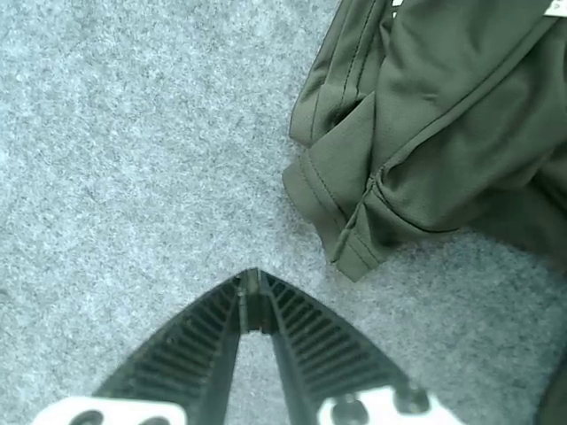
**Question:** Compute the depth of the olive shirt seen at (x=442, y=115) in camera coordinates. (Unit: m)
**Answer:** About 0.177 m.

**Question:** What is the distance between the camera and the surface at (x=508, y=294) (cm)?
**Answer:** Approximately 22.1 cm.

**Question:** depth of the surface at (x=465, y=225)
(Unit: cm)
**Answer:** That's 21.9 cm.

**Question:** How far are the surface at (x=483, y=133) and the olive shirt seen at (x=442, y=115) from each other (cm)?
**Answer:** approx 2.0 cm

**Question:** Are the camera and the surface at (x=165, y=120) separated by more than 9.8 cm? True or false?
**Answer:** true

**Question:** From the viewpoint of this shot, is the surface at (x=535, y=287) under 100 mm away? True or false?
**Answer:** false

